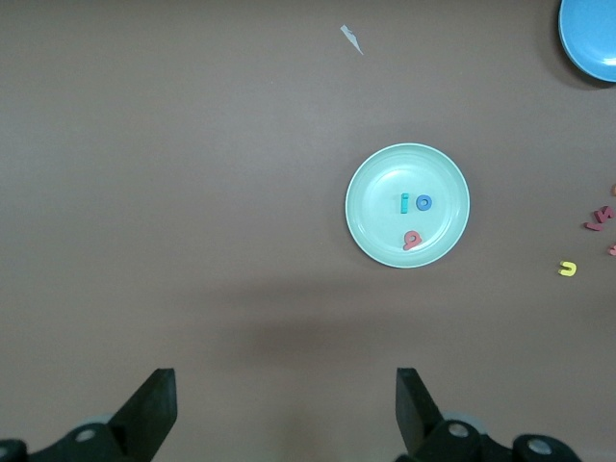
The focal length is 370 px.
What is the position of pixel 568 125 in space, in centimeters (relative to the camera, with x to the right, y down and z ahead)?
(41.6, -17.8, 59.8)

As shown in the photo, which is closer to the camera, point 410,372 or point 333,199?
point 410,372

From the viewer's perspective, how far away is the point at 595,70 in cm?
57.7

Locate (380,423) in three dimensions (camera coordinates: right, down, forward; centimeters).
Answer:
(12.4, 33.5, 66.1)

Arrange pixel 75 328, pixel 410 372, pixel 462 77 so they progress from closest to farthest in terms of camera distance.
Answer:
1. pixel 410 372
2. pixel 462 77
3. pixel 75 328

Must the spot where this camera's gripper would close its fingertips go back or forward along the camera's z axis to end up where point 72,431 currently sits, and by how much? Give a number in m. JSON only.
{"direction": "back", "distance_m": 0.059}

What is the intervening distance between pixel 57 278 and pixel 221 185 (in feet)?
1.071

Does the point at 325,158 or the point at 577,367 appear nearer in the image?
the point at 325,158

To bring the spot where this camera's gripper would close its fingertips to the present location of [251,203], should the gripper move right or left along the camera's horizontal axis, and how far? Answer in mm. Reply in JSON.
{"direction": "left", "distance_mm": 87}

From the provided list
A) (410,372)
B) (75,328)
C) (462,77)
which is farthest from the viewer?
(75,328)

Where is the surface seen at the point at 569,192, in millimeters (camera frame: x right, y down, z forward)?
(427, -70, 611)

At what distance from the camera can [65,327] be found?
0.640m

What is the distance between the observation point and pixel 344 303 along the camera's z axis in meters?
0.634

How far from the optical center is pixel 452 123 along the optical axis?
59.8 centimetres

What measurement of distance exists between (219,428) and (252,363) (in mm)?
139

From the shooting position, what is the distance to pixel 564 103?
0.594 metres

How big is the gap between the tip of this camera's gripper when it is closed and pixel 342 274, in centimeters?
46.8

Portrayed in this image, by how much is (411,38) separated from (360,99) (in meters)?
0.122

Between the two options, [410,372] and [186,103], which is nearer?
[410,372]

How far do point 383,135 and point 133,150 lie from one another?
0.407 meters

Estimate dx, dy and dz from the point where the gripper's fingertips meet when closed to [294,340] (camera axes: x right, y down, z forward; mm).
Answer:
(-19, 118, 478)

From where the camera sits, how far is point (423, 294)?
2.074 ft

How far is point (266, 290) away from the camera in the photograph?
631 millimetres

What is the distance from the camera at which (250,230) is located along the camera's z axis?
61.9 cm

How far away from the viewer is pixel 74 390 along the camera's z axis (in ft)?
2.144

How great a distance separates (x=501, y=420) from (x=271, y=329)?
17.40 inches

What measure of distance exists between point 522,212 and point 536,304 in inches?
6.40
